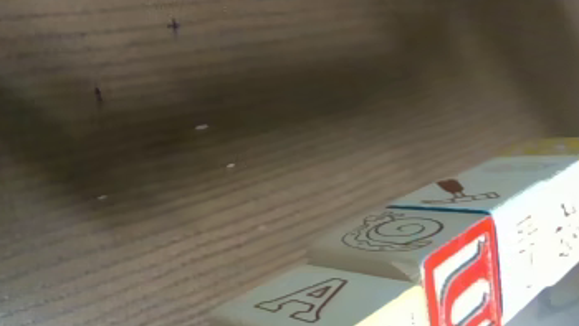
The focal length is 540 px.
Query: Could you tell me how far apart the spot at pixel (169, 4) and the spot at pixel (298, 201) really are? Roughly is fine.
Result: Around 4 inches
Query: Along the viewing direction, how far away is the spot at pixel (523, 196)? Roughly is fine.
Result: Around 5 inches
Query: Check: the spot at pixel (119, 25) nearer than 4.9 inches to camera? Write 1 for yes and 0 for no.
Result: 0
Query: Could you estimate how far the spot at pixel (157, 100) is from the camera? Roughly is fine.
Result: Around 7 inches
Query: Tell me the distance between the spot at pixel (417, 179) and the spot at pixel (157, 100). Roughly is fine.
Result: Around 6 inches
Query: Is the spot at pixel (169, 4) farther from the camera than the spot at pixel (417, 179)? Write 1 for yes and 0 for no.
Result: 0
